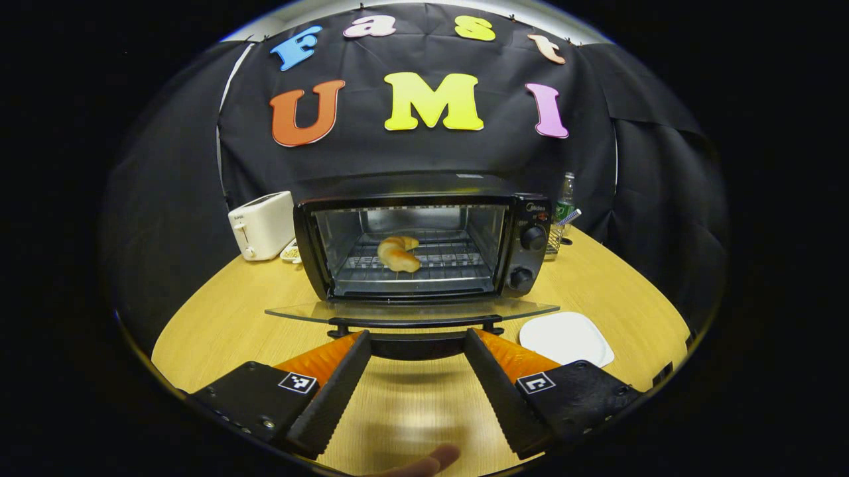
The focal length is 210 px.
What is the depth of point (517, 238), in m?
0.23
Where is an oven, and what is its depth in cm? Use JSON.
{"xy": [424, 242], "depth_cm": 41.3}
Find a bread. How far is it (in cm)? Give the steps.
Location: (398, 252)
Edges: (377, 254), (414, 254)
Span in pixels = 414 - 377 = 37 px
Physical span ≈ 5.5 cm
Depth = focal length * physical span / span in pixels = 210 * 5.5 / 37 = 31.2 cm
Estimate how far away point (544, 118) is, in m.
0.54
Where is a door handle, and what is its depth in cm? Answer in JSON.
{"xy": [414, 325], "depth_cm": 14.0}
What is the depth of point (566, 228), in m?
0.50
